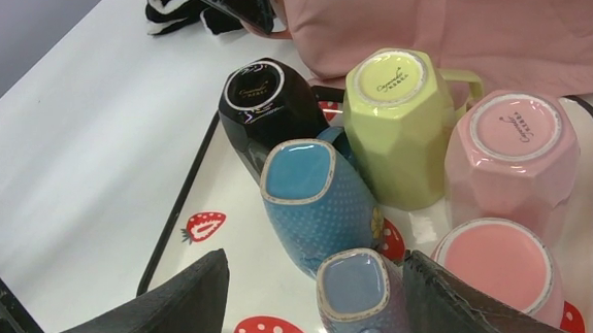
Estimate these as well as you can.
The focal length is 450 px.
Q: If this photo were flipped top-to-bottom, which side of the mug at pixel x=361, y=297 would the pink cup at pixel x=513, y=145 be on: right or left?
A: right
Q: If someone named the wrong side of the pink cup for the mug from the camera's view, which side would a correction say: right or left?
A: left
